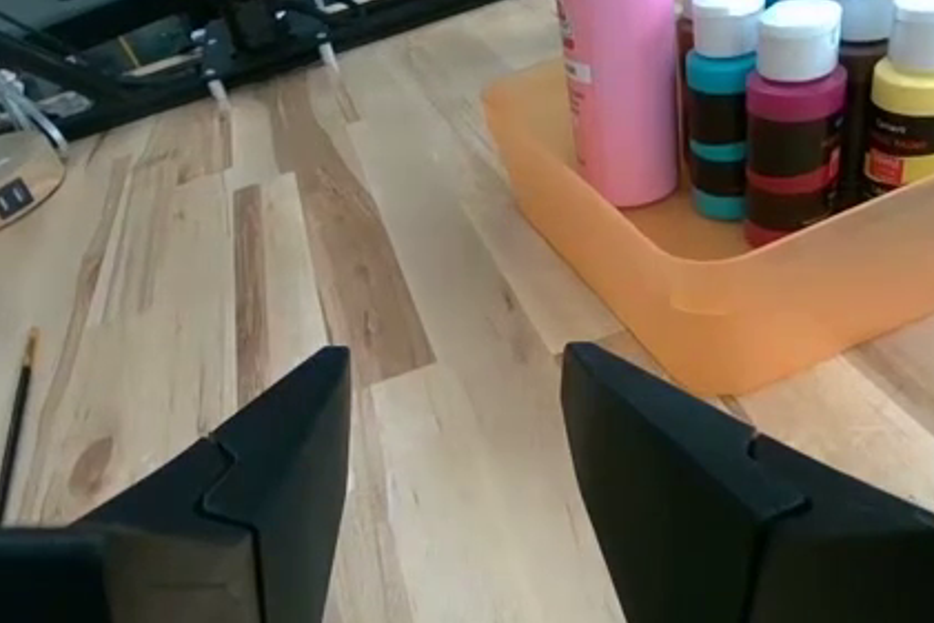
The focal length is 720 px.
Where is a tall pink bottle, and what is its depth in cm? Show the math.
Location: (613, 36)
Edges: (562, 30), (675, 23)
Size in pixels = sqrt((675 - 562)**2 + (30 - 23)**2) = 113 px
Physical size ~ 4.8 cm
Distance = focal length * physical size / size in pixels = 720 * 4.8 / 113 = 30.6 cm
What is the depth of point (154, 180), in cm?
54.6
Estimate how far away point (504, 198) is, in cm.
39.4
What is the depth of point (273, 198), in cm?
46.8
